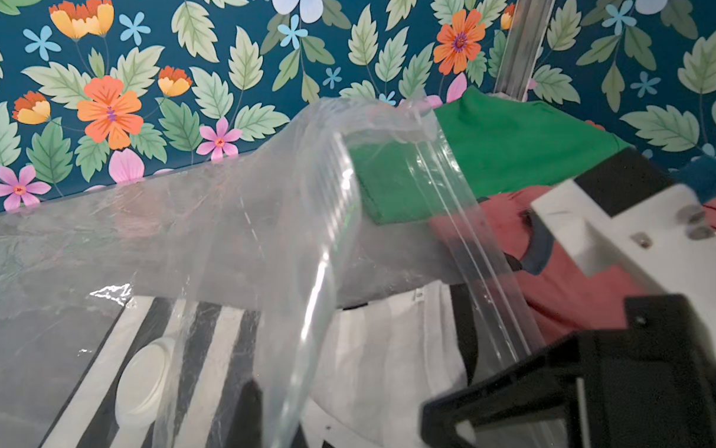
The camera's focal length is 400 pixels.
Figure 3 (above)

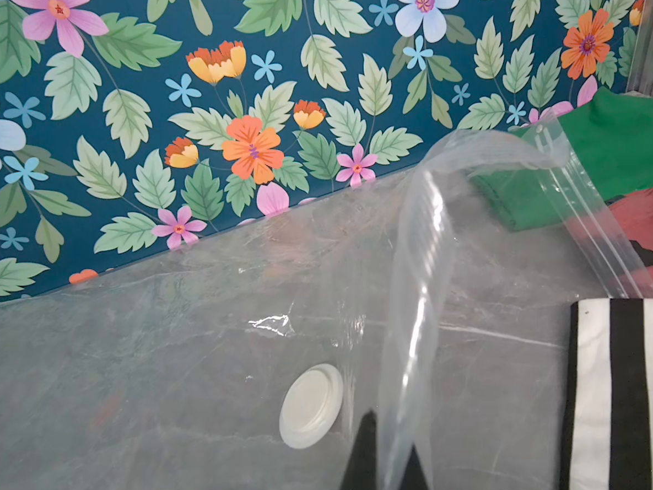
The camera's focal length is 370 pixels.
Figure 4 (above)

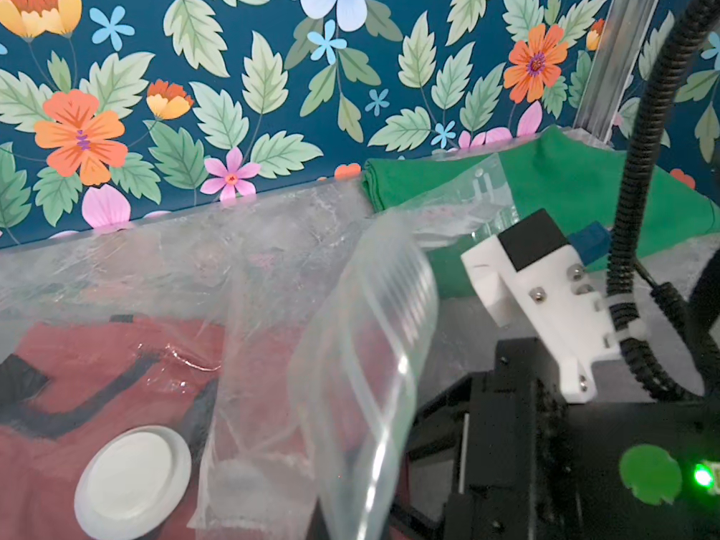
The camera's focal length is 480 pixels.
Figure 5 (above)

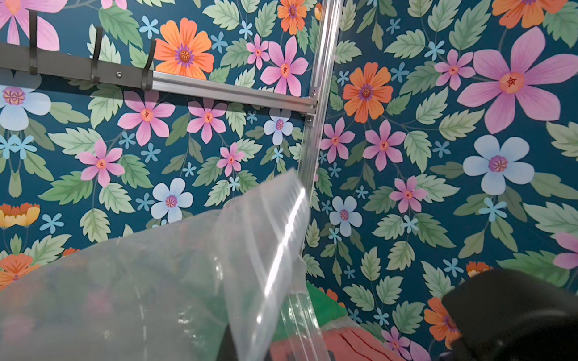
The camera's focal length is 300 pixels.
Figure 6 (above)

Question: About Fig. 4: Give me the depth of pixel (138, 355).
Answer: Approximately 376 mm.

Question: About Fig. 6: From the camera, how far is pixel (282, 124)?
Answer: It's 689 mm away.

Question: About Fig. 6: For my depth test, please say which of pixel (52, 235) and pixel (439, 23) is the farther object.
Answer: It would be pixel (439, 23).

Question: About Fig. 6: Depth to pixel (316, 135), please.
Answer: Around 728 mm.

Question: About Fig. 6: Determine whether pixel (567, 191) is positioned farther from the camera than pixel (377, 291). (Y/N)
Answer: N

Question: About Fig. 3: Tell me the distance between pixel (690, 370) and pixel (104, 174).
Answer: I'd say 495 mm.

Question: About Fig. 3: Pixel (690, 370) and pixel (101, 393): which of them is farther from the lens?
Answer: Pixel (101, 393) is further away.

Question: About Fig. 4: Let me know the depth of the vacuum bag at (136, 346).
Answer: Looks like 384 mm.

